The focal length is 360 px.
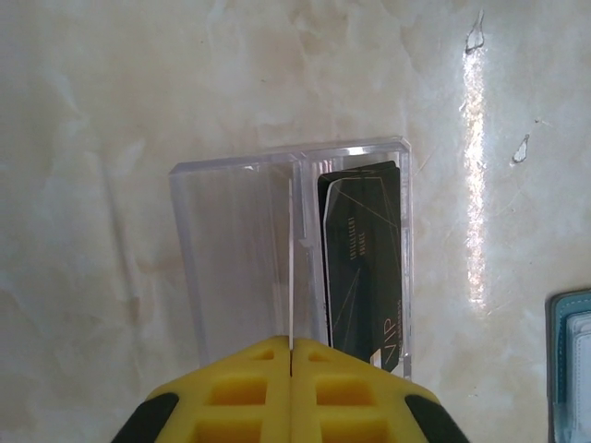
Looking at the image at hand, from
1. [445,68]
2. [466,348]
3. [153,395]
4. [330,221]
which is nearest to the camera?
[153,395]

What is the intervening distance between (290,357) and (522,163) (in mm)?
140

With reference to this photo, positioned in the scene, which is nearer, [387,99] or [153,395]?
[153,395]

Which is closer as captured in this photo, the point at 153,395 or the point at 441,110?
the point at 153,395

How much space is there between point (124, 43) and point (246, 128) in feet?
0.188

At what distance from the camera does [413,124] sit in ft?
0.499

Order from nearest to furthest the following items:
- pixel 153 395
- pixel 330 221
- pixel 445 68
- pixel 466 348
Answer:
pixel 153 395, pixel 330 221, pixel 445 68, pixel 466 348

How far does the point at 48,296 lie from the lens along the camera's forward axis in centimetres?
16.1

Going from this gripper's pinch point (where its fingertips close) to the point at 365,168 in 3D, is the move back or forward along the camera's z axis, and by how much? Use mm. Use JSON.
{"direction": "forward", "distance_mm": 31}

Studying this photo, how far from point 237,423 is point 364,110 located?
0.128 meters

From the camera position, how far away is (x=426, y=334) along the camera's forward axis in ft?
0.566

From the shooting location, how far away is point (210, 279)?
0.162 metres

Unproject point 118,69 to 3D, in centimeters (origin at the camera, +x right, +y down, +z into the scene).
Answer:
(-6.8, -6.2, 14.3)

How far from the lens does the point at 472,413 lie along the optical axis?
0.600 feet

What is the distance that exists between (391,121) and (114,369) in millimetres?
169

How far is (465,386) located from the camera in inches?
7.07

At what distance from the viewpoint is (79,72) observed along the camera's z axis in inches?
5.62

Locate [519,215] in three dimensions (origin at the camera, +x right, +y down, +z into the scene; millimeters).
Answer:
(104, -4, 162)

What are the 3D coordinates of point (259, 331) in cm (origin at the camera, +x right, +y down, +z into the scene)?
(-1.4, 5.0, 16.9)

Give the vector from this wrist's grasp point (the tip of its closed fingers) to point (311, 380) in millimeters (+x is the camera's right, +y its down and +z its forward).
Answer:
(3, -5, -25)

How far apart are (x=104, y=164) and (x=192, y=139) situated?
0.126 ft

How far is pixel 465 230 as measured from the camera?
0.163 m

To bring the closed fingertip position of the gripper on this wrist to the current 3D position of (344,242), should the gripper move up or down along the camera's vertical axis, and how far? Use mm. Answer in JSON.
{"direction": "up", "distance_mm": 29}

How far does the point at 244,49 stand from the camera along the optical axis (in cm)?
14.3

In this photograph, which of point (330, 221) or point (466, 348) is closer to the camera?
point (330, 221)

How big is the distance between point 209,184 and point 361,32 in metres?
0.087

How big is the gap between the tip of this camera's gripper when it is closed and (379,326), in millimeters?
56
